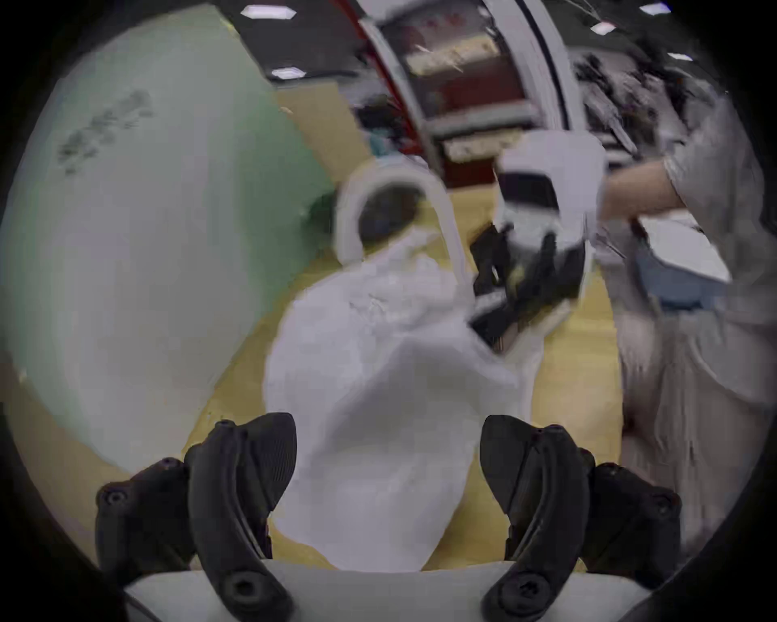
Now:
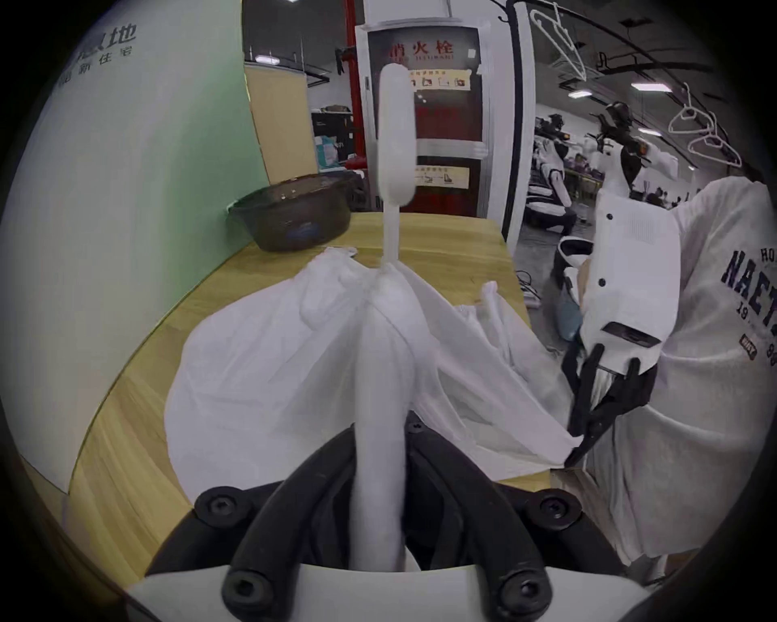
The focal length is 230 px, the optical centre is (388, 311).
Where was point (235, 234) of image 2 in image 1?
[312, 236]
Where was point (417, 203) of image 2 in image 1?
[480, 174]
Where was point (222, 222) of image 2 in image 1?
[298, 229]
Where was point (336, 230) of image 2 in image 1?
[408, 217]
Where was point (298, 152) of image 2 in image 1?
[351, 144]
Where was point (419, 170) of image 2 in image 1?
[475, 140]
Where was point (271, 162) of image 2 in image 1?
[328, 163]
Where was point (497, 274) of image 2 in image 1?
hidden
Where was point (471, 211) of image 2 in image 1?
hidden
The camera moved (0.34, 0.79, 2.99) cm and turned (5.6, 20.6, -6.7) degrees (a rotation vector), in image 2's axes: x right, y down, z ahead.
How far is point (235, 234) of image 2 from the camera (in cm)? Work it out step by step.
Same point in image 1: (312, 236)
Lens distortion: too large to triangulate
Depth ≈ 58.3 cm
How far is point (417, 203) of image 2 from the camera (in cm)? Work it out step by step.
Same point in image 1: (480, 174)
Lens distortion: too large to triangulate
Depth ≈ 126.5 cm
